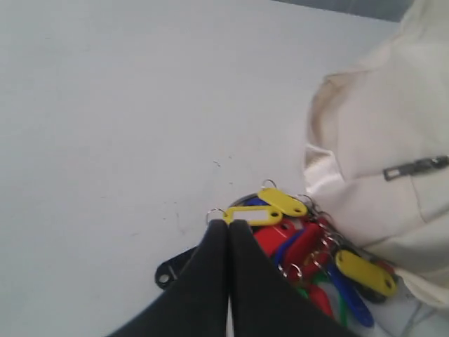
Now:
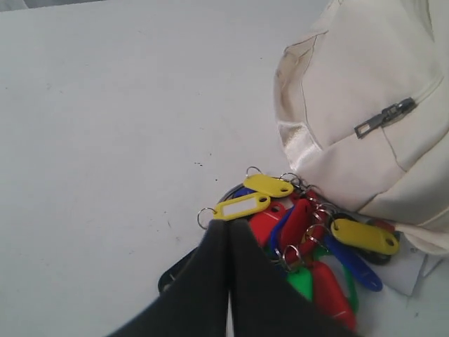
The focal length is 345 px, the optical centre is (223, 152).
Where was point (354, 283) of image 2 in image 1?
[345, 317]
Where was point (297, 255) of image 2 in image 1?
[299, 275]
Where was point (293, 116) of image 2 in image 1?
[322, 142]
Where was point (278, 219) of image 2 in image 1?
[286, 237]
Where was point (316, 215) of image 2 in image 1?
[324, 242]
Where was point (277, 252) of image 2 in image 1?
[280, 268]
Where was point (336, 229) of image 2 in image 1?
[340, 259]
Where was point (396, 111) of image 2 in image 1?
[430, 165]
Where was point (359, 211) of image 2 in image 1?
[365, 248]
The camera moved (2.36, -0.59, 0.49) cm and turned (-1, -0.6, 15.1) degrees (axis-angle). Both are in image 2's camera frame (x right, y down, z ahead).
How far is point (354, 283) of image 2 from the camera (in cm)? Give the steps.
Match in image 1: (345, 317)
Lens distortion: small
Without the rotation = (345, 317) rotated by (1, 0.6, -15.1) degrees = (386, 273)
Disparity in x = 386 - 354 = 32 px
Pixels from centre = 386 - 223 = 163 px
Depth = (focal length * move right - pixels from centre * move ahead) / disparity = (345 * 2.36 - 163 * 0.49) / 32 = (814.2 - 79.87) / 32 = 734.33 / 32 = 22.9 cm
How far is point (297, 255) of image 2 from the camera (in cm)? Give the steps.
Match in image 1: (299, 275)
Lens distortion: small
Without the rotation = (299, 275) rotated by (1, 0.6, -15.1) degrees = (331, 244)
Disparity in x = 331 - 297 = 34 px
Pixels from centre = 331 - 223 = 108 px
Depth = (focal length * move right - pixels from centre * move ahead) / disparity = (345 * 2.36 - 108 * 0.49) / 34 = (814.2 - 52.92) / 34 = 761.28 / 34 = 22.4 cm
